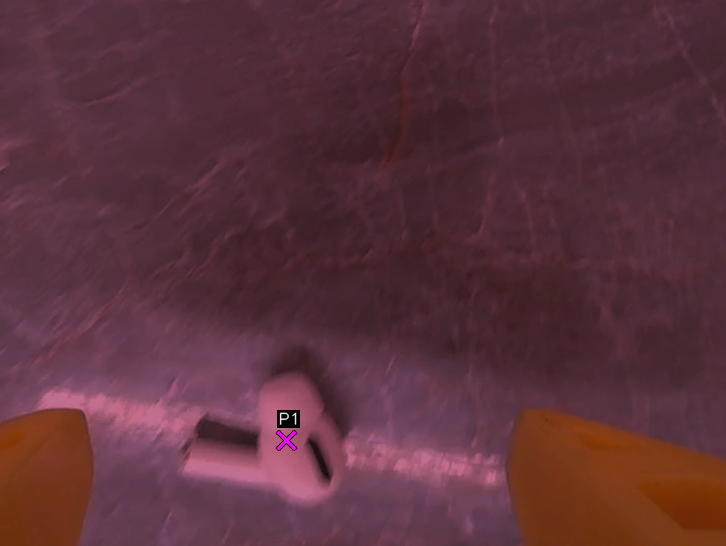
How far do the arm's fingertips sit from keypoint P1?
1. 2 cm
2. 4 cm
1. 2 cm
